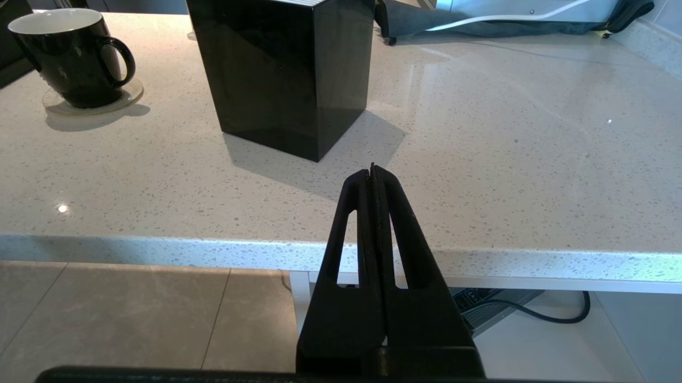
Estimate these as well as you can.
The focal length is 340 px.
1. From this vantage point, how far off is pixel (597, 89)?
Around 19.3 in.
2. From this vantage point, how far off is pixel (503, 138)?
Around 15.2 in.
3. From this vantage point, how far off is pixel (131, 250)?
Around 11.0 in.
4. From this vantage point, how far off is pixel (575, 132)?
Around 15.8 in.
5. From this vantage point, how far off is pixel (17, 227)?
Around 11.0 in.
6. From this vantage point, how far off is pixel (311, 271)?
Around 11.8 in.
